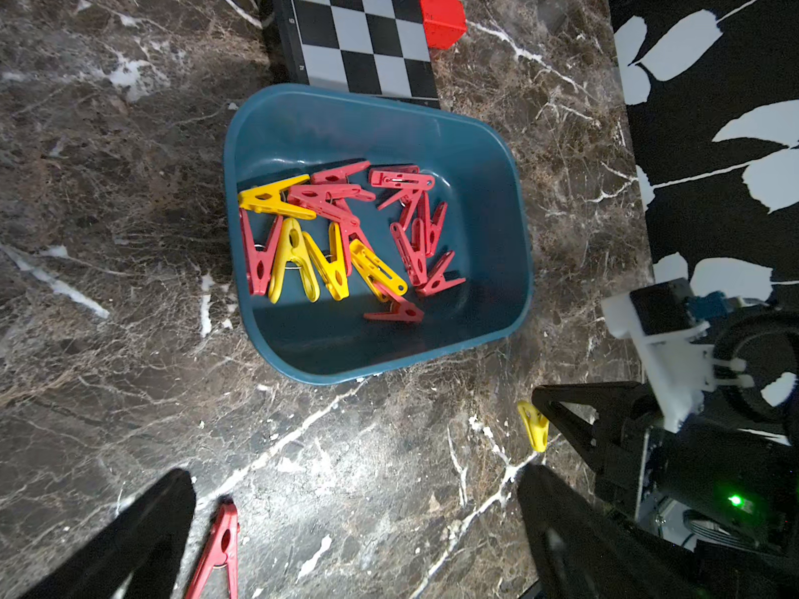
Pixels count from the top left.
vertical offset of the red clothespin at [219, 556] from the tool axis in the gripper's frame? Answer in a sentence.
The TCP, moving up or down in the tool frame to center on the red clothespin at [219, 556], needs to go 138 mm down.
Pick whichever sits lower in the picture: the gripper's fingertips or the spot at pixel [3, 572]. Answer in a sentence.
The spot at pixel [3, 572] is lower in the picture.
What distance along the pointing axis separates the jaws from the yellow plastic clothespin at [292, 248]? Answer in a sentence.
The gripper's remaining advance to be level with the yellow plastic clothespin at [292, 248] is 164 mm.
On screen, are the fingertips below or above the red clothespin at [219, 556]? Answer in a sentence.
In the frame, the fingertips are above the red clothespin at [219, 556].
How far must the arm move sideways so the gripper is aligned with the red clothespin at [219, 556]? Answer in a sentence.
Seen from the wrist camera, the red clothespin at [219, 556] is offset from the fingertips by 80 mm left.
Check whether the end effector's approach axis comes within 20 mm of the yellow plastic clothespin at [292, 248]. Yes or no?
No
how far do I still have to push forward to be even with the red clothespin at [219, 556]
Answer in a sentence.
The forward offset of the red clothespin at [219, 556] from the gripper's fingertips along the approach axis is 51 mm.
